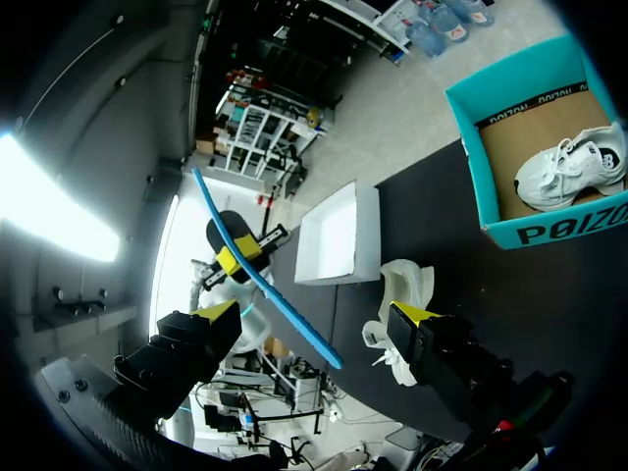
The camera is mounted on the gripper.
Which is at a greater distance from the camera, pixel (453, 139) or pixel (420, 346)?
pixel (453, 139)
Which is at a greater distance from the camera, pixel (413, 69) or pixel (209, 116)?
pixel (209, 116)
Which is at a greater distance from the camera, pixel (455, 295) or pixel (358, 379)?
pixel (358, 379)
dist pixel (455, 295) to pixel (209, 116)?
approximately 546.2 centimetres
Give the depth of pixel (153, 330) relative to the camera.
approximately 326.7 centimetres
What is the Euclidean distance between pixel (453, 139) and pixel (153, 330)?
approximately 593.2 centimetres
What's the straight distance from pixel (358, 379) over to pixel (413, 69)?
approximately 262.1 centimetres
